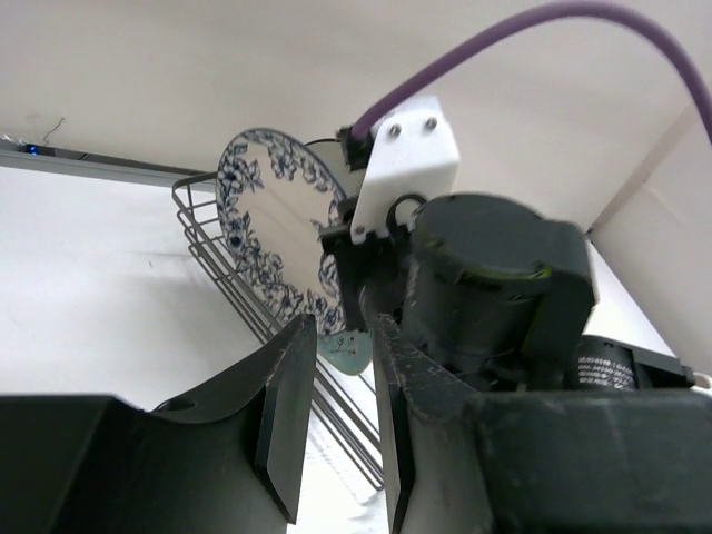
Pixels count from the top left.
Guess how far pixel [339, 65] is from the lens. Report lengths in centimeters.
60.8

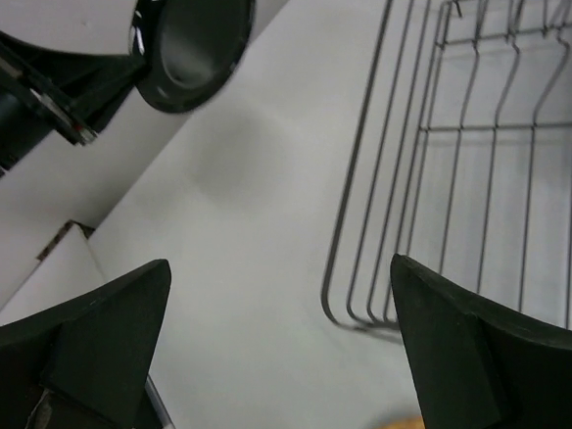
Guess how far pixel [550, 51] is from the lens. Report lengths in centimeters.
36.7

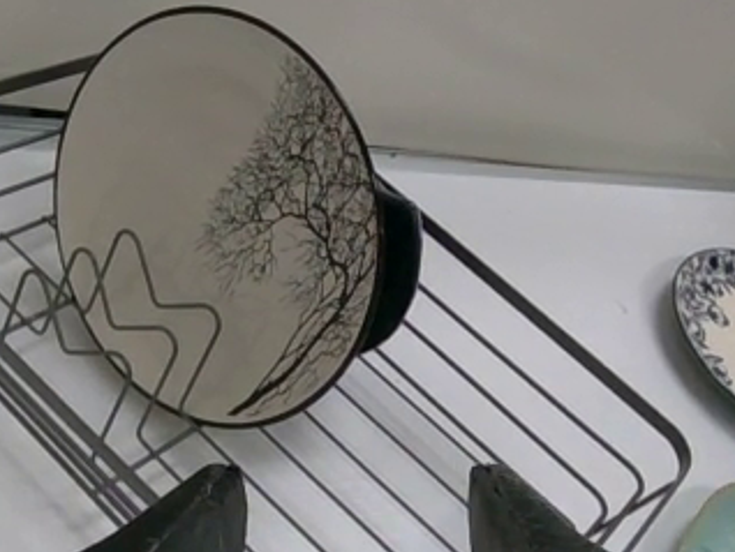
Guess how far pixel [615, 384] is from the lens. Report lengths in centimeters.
55.1

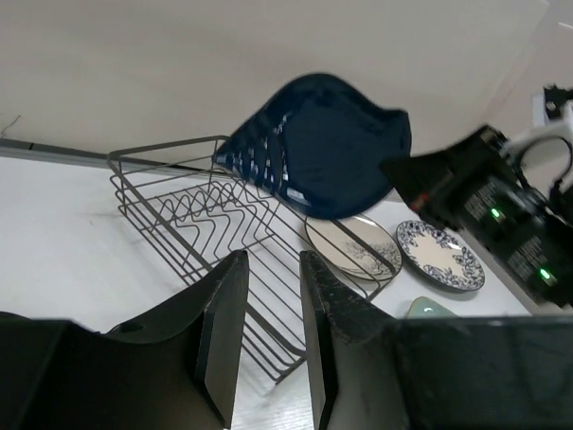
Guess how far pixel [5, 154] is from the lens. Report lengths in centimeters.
61.0

